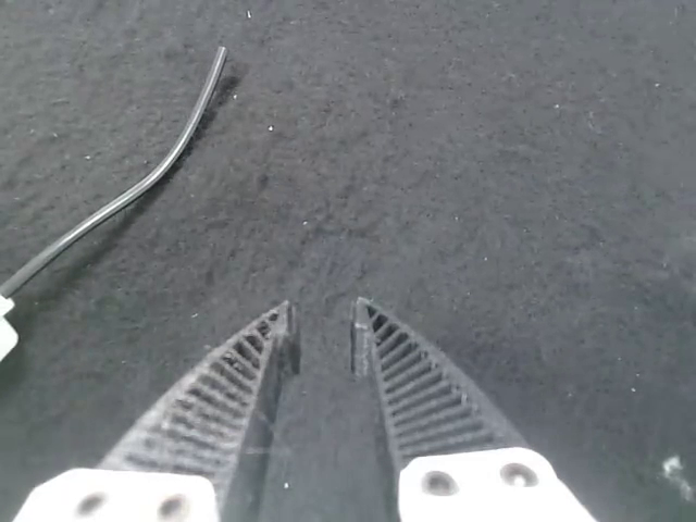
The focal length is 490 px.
Can you tell how far the point at (x=274, y=499) is from the camera? Answer in m.

0.159

camera to the point at (x=425, y=175) distance pls
Answer in m.

0.196

Depth of the point at (x=102, y=89) from the viewer? Answer in m.

0.211

Q: distance between the point at (x=102, y=89) and the point at (x=274, y=499)? Answer in m.

0.177

